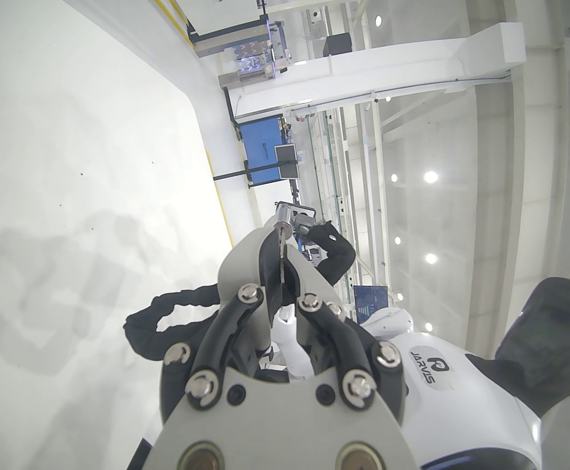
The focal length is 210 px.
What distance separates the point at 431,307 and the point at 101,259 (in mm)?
6230

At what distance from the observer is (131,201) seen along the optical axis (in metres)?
0.344

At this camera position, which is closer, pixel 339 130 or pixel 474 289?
pixel 474 289

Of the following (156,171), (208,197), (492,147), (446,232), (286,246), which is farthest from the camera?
(446,232)

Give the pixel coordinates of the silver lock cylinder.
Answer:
[285, 216]

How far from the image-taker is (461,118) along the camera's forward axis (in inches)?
143.12

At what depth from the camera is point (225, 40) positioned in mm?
2915

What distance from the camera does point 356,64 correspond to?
3.675 m

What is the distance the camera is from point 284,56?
3927 millimetres

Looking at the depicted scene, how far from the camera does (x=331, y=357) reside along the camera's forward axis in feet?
0.242

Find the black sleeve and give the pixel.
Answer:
(331,253)

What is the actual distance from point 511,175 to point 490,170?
1.130 ft

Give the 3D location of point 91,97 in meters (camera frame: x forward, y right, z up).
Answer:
(0.287, -0.279, 0.217)

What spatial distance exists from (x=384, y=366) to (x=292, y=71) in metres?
5.152

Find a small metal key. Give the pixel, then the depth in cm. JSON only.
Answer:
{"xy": [282, 258], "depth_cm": 12.5}

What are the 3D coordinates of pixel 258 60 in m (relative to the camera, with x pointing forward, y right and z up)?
(3.900, -0.428, 3.524)

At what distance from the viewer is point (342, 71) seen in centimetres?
374.1

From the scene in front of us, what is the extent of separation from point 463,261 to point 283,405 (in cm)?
537.8

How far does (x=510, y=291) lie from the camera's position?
11.139ft

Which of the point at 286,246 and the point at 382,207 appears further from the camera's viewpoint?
the point at 382,207
